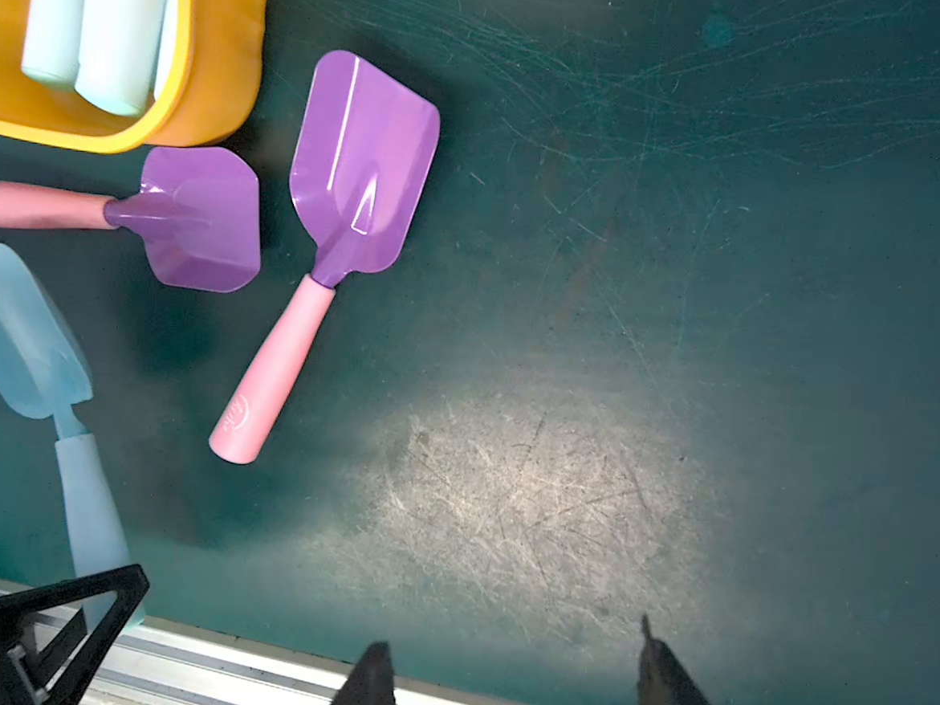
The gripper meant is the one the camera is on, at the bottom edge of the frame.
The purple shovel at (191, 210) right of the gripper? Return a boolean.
False
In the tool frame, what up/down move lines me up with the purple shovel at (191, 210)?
Up by 3.3 centimeters.
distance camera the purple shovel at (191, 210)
29.1 centimeters.
